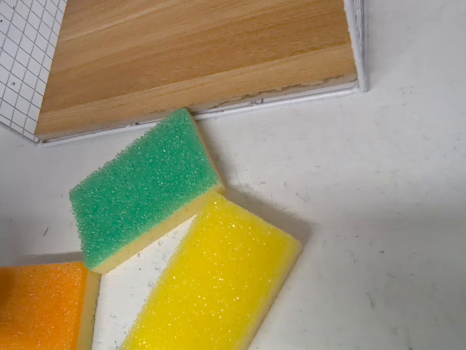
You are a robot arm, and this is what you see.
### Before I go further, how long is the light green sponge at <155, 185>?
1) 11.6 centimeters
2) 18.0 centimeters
1) 11.6 centimeters

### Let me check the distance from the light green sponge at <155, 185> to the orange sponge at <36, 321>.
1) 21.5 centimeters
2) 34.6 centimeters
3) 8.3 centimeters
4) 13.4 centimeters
4) 13.4 centimeters

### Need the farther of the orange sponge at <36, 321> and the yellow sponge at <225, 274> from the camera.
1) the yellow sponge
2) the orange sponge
2) the orange sponge

